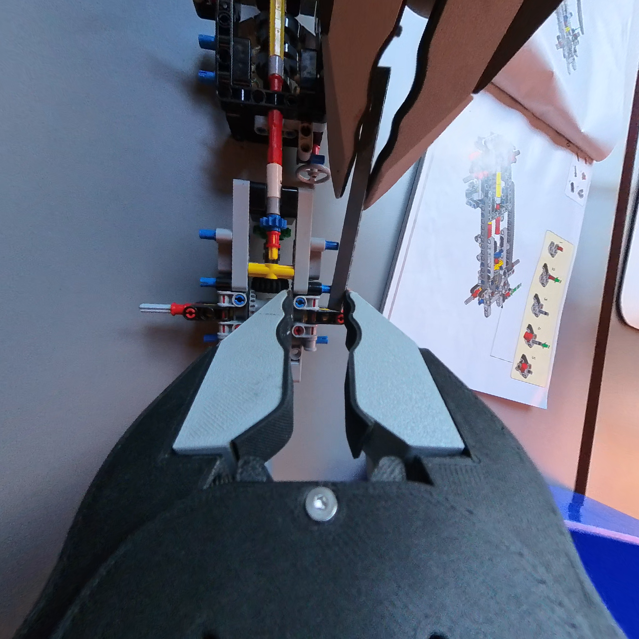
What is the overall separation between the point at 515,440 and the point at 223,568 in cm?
6.8

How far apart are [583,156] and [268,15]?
1.052 feet

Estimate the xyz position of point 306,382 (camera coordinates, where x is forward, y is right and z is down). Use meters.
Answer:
(0.192, -0.009, 0.045)

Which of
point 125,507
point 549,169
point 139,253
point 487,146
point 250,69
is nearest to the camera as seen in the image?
point 125,507

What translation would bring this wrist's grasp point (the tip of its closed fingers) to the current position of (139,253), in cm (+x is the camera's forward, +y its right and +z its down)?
(0.6, -10.6, -2.5)

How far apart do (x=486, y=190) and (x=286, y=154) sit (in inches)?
6.88

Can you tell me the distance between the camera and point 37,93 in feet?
0.47

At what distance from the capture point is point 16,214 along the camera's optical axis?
0.462 ft

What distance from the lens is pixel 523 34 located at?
0.10m

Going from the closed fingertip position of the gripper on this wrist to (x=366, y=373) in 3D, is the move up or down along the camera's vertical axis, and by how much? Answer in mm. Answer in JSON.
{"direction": "down", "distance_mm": 31}

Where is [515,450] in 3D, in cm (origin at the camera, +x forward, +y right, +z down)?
(6.3, 4.6, 3.1)

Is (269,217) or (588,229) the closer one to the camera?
(269,217)

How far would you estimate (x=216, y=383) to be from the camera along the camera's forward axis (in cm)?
8.0

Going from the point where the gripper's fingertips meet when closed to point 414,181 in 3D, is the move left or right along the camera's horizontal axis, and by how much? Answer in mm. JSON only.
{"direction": "right", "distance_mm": 76}

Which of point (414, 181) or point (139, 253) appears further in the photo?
point (414, 181)

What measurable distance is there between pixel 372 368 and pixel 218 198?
0.15 meters

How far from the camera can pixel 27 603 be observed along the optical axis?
0.15 meters

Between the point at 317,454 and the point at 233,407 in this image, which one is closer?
the point at 233,407

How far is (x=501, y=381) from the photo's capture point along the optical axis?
0.24 m

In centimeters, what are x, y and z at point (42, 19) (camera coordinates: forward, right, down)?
(14.2, -14.6, -15.8)

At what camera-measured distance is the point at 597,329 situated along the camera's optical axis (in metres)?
0.29

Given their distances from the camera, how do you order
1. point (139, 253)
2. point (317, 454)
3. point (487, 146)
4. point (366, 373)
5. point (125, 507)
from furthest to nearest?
point (487, 146) > point (317, 454) > point (139, 253) > point (366, 373) > point (125, 507)

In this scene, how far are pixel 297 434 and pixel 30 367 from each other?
158 millimetres

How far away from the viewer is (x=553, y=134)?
0.26 meters

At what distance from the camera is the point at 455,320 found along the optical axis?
8.97 inches

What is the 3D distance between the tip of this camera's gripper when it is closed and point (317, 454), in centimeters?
12.1

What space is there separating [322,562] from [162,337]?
0.16m
